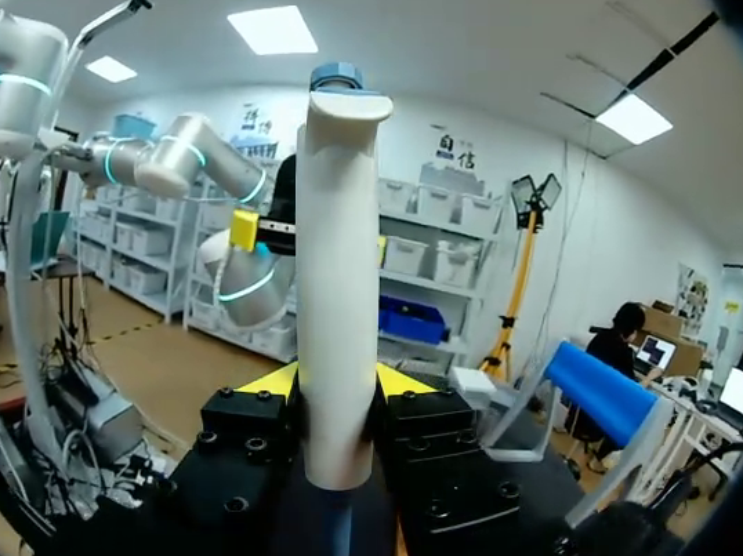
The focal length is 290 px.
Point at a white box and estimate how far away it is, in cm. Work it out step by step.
Pixel: (405, 254)
Endpoints: (400, 272), (408, 240)
Size in the image = sqrt((408 - 400)^2 + (272 - 240)^2) = 33 px
Real size: about 22.9 cm
Distance = focal length * real size / size in the image = 290 * 22.9 / 33 = 201.2 cm
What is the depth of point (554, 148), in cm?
213.9
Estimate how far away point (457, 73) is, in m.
1.87
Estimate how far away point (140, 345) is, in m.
1.80
